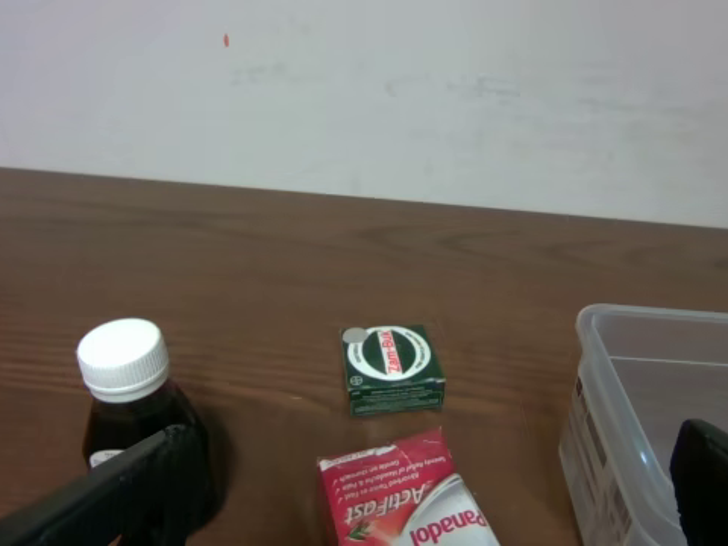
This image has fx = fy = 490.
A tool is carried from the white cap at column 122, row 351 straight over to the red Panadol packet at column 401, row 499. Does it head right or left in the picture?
right
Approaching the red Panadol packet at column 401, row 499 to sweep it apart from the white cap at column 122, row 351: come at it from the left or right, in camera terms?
left
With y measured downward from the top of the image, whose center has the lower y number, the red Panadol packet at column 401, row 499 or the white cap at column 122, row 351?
the white cap
